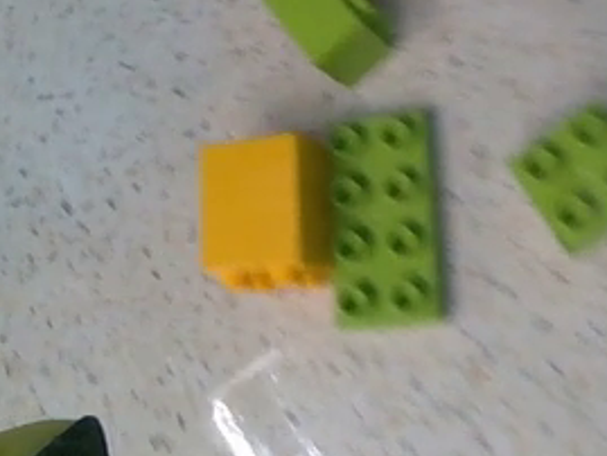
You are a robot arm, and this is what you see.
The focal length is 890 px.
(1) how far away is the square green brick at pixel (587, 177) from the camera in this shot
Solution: 0.230 m
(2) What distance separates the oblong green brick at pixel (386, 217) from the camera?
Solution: 0.263 m
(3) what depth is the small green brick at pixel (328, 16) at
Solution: 0.254 m
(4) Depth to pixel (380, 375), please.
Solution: 0.270 m
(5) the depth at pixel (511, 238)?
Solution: 0.257 m
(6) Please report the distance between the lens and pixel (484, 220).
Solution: 0.261 m
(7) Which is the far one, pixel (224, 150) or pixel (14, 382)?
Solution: Pixel (14, 382)
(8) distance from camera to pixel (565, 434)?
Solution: 0.245 m
